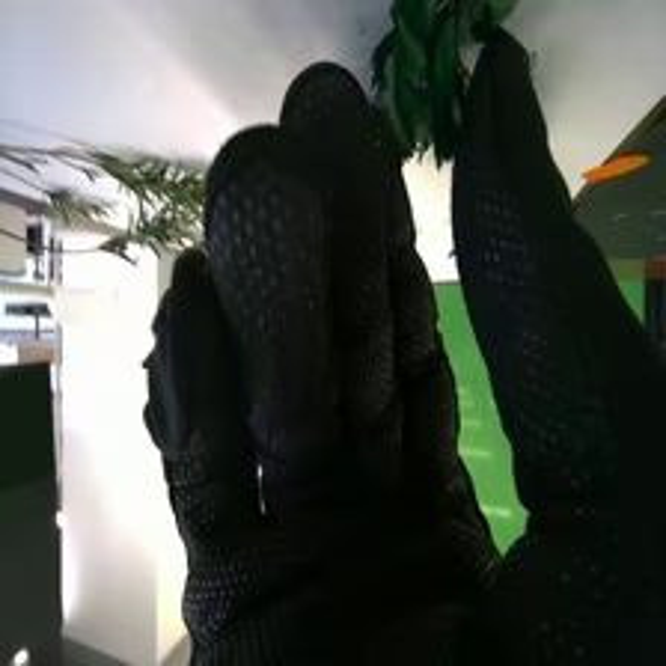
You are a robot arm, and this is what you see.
The spot at pixel (596, 147) lies at roughly 13.9 cm from the camera.
The image puts the spot at pixel (129, 572) at a depth of 288.9 cm.
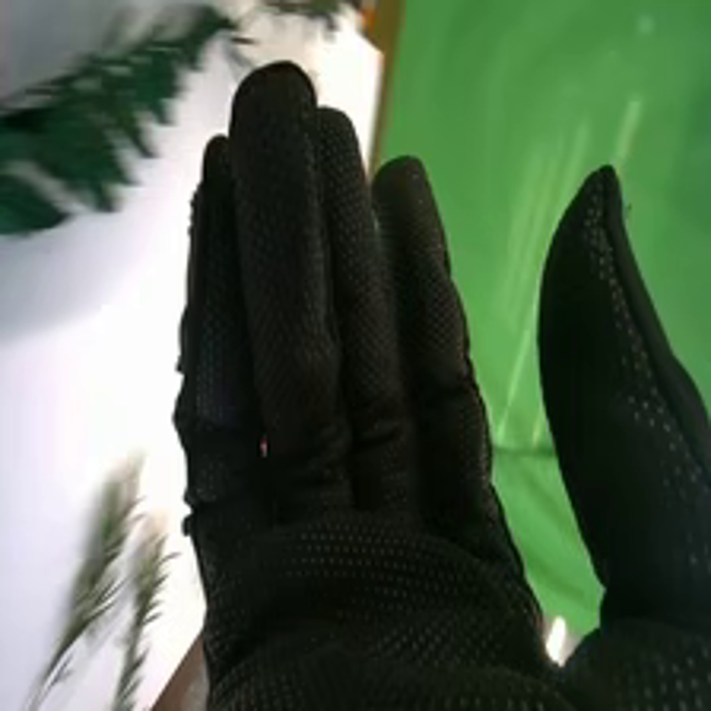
The spot at pixel (125, 84) lies at roughly 15.2 cm from the camera.
The image puts the spot at pixel (503, 122) at a depth of 118.3 cm.
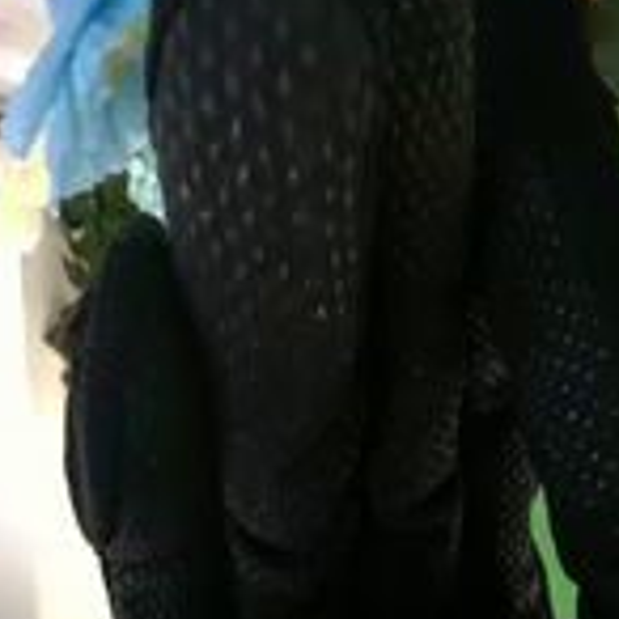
The spot at pixel (65, 303) lies at roughly 296.1 cm from the camera.
The image puts the spot at pixel (6, 502) at a depth of 281.7 cm.
